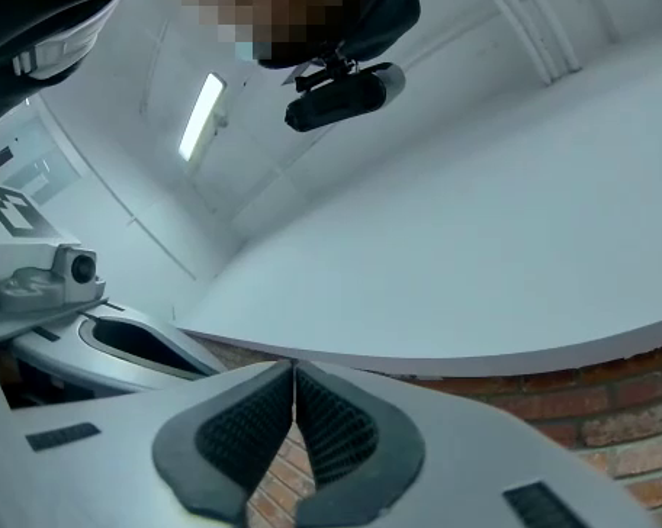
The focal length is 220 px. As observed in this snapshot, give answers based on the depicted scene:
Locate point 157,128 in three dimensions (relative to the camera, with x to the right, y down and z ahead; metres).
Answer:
(-2.716, -2.183, 2.453)

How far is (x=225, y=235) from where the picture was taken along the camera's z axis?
320.6 cm

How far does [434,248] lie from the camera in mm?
632

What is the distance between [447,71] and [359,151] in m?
0.92

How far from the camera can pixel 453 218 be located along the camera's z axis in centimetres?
66.4

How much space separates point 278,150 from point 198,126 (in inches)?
35.74

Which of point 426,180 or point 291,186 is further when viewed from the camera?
point 291,186

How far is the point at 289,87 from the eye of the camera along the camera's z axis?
1.58m

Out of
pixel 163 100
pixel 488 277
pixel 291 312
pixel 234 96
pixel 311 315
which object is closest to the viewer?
pixel 488 277

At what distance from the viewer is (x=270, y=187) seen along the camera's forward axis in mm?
2398

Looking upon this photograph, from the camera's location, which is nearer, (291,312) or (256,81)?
(291,312)

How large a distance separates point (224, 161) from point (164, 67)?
5.410 feet

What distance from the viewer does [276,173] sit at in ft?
7.31

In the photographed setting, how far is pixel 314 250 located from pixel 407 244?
0.63 metres

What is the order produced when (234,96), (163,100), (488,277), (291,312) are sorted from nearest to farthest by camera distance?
(488,277), (291,312), (234,96), (163,100)

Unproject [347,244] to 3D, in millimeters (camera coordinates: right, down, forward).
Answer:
(79, -91, 1026)

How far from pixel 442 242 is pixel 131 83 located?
186.04 inches

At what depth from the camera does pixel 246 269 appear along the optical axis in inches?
80.87

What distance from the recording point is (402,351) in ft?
1.53

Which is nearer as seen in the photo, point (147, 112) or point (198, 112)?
point (198, 112)

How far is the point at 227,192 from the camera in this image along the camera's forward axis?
2.71 metres

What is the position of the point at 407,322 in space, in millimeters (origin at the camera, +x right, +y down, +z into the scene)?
(182, 140, 515)

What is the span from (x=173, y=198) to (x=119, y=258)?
3.941ft
